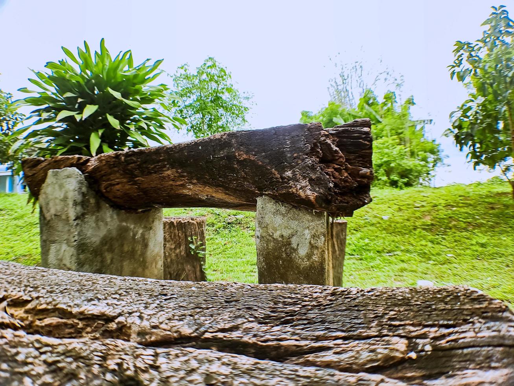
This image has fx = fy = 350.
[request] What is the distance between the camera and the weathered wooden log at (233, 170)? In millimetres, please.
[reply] It's 1464 millimetres away.
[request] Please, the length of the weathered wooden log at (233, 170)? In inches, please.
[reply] 56.5 inches end to end.
